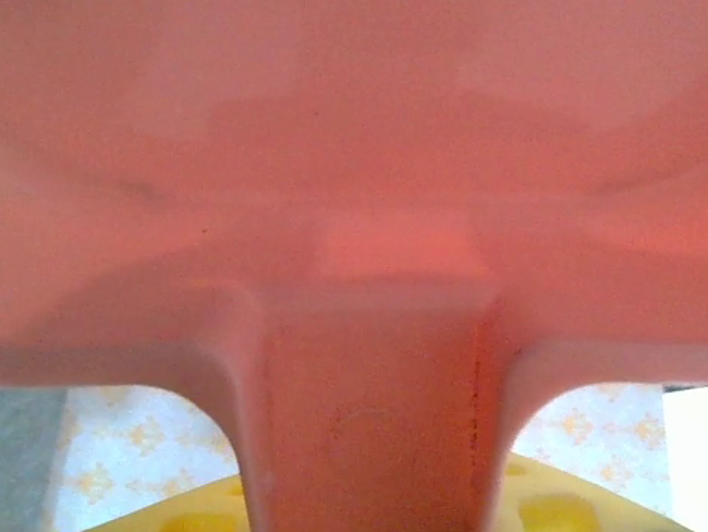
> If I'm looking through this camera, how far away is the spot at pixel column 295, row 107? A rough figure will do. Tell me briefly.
About 76 mm.
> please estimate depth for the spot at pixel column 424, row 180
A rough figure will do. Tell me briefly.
Roughly 77 mm from the viewpoint.
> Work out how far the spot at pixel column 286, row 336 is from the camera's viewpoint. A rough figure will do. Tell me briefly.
Its depth is about 60 mm.
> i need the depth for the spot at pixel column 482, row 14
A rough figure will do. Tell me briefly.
About 72 mm from the camera.
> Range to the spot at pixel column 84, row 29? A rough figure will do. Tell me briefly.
It's roughly 73 mm from the lens.
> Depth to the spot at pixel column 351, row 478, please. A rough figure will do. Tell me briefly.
Depth: 64 mm.
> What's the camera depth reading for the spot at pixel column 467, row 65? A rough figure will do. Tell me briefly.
Depth: 74 mm.
